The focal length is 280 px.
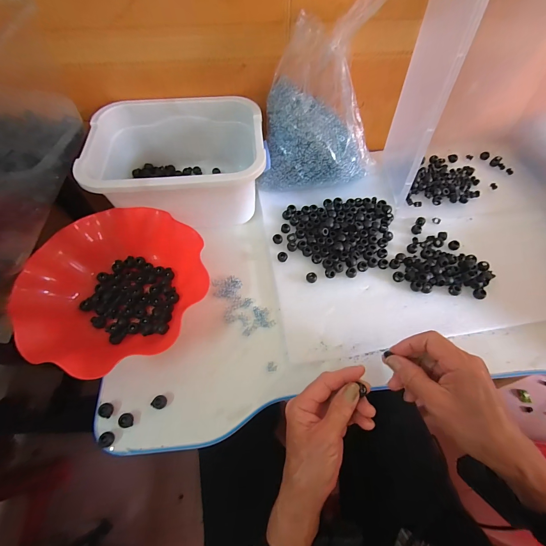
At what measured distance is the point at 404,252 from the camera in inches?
17.02

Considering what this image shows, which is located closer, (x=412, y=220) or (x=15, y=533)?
(x=412, y=220)

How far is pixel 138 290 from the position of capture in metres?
0.396

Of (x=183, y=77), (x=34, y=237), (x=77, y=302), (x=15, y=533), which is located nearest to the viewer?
(x=34, y=237)

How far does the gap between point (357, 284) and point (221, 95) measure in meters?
0.369

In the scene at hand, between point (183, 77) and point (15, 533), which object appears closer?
point (183, 77)

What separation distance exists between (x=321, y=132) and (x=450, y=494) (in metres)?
0.564

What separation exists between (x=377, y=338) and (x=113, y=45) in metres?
0.540

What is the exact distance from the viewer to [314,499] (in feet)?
0.882

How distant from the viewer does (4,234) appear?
0.326 m

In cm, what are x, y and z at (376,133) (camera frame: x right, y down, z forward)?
(18.9, -25.4, 50.5)

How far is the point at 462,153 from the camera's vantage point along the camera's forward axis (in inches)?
21.19

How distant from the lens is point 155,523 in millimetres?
780

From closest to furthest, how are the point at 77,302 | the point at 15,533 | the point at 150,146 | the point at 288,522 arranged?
the point at 288,522
the point at 77,302
the point at 150,146
the point at 15,533

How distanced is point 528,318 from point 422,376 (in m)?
0.233

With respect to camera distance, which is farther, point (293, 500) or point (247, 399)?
point (247, 399)

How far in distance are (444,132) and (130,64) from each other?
53.6cm

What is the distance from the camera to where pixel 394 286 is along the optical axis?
1.323ft

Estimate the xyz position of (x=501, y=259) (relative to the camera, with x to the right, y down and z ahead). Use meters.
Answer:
(0.345, -0.021, 0.419)

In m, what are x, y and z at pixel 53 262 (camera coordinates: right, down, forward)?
(-0.303, -0.015, 0.383)

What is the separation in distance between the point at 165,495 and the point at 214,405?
0.734 metres

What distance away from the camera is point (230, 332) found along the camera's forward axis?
14.89 inches

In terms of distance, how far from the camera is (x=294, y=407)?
297 mm
